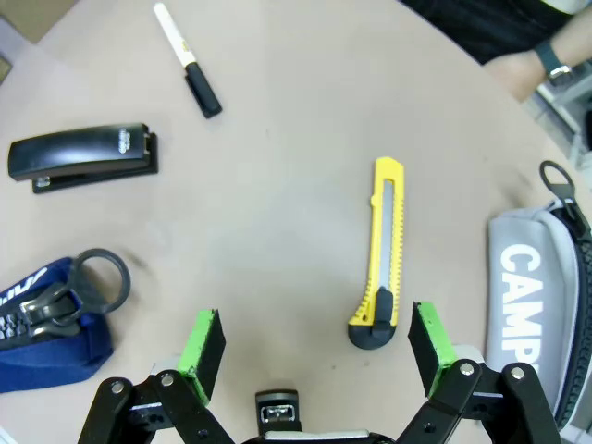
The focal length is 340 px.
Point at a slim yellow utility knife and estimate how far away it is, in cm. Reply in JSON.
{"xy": [384, 244], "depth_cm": 25.2}
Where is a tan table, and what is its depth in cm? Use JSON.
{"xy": [278, 185], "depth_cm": 25.2}
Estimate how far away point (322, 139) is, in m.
0.260
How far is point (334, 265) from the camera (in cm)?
25.1
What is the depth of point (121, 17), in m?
0.250
